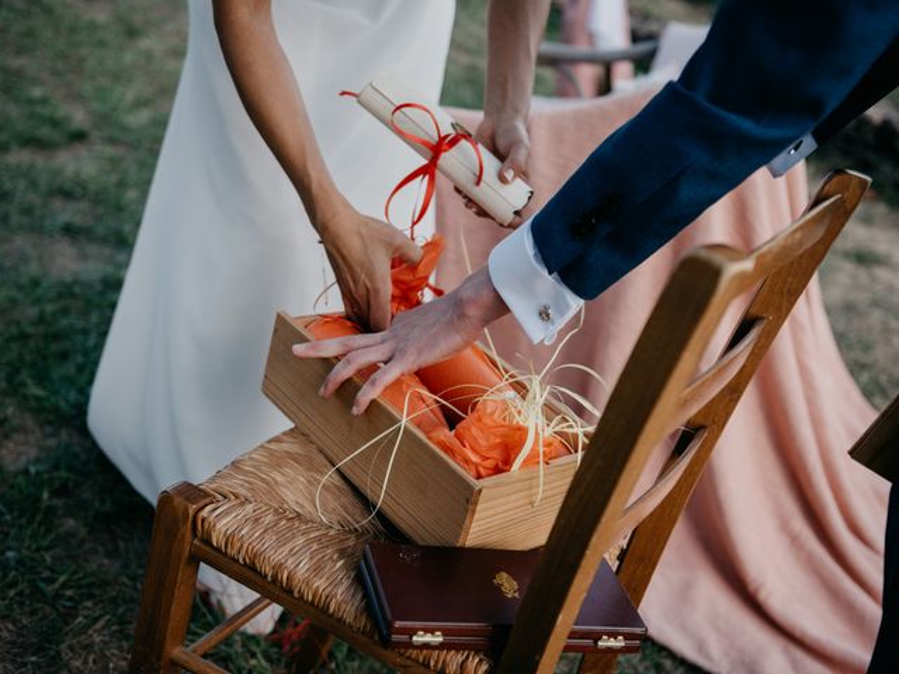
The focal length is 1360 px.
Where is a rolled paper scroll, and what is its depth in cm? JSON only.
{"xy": [453, 153], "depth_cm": 138.4}
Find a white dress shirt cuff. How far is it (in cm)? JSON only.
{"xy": [531, 287], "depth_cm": 110.3}
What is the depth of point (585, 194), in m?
1.054
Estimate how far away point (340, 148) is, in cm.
152.1
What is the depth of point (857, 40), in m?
0.979
